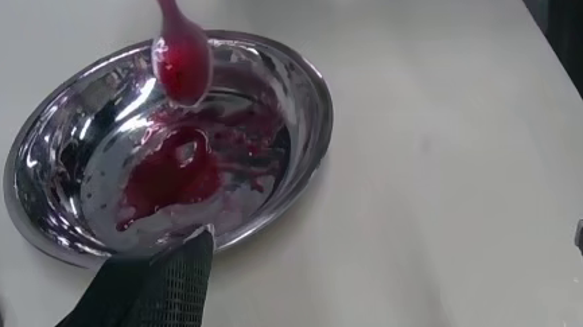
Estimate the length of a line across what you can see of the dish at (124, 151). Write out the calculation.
Physical span: about 13.7 cm
Opposite edges: (6, 165), (331, 127)
Apparent span = sqrt((331 - 6)^2 + (165 - 127)^2) = 327 px
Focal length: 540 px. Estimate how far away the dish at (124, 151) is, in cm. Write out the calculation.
Depth = focal length * physical span / apparent span = 540 * 13.7 / 327 = 22.6 cm
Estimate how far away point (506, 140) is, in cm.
24.2
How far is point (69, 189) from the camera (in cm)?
23.2
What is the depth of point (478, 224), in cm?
21.5
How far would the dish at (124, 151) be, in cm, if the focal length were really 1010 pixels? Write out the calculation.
Depth = focal length * physical span / apparent span = 1010 * 13.7 / 327 = 42.3 cm
